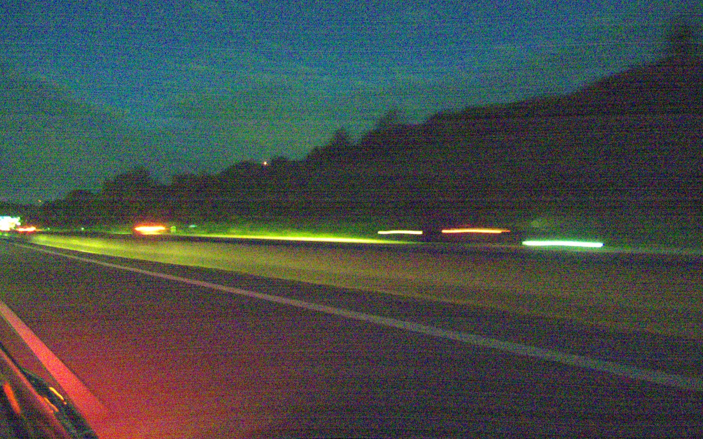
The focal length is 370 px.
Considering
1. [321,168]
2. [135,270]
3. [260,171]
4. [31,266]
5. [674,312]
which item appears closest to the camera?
[674,312]

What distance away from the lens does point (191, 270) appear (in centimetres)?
1181

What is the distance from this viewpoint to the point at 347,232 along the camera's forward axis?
3564cm

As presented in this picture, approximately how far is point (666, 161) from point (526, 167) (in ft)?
29.8

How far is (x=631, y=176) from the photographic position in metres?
23.9

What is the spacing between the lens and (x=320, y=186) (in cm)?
5104

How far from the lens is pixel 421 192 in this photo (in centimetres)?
3405

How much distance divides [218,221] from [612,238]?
52015 mm

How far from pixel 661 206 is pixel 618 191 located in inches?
109

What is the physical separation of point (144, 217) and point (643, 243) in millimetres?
84410

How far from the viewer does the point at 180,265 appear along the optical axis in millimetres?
13258

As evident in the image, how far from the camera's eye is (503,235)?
16937mm

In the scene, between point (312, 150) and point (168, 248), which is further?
point (312, 150)

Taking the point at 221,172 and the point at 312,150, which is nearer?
the point at 312,150

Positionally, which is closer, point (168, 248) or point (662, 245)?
point (168, 248)

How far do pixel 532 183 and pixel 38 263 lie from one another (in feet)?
98.6

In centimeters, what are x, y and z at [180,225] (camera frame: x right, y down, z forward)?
(-2898, 126, 6395)

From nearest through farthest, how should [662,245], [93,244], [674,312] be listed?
[674,312], [662,245], [93,244]

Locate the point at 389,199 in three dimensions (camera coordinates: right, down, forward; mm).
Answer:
(4216, -1739, 35835)

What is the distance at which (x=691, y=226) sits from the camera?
2040 cm

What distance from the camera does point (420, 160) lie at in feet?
144

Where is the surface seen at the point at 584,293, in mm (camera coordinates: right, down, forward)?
(3437, 1057, 5265)

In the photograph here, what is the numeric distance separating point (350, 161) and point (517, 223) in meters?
39.3
